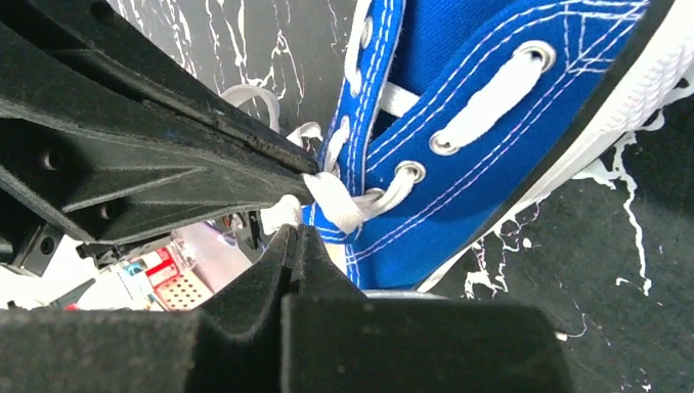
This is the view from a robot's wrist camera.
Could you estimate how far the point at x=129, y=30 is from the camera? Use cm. about 12.3 cm
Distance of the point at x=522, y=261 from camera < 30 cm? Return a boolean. true
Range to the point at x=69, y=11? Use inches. about 4.4 in
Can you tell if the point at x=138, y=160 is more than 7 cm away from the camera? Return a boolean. true
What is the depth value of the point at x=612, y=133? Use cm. about 12.3 cm
